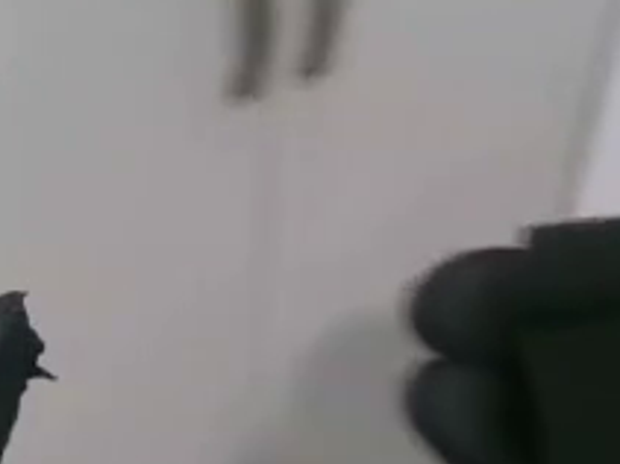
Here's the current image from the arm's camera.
the black slippers @ [618, 380] depth value:
14.9 in
closer one (the point at [4, 265], the point at [283, 118]):
the point at [4, 265]
the point at [157, 389] range from camera:
21.6 in
the point at [550, 444] depth from viewpoint:
14.8 in
the point at [483, 101] depth estimate:
24.7 in
the point at [171, 19] distance to camera:
17.3 in
3D dist the point at [157, 389] to the black slippers @ [618, 380]:
10.8 in
range to the point at [339, 189]:
22.5 in
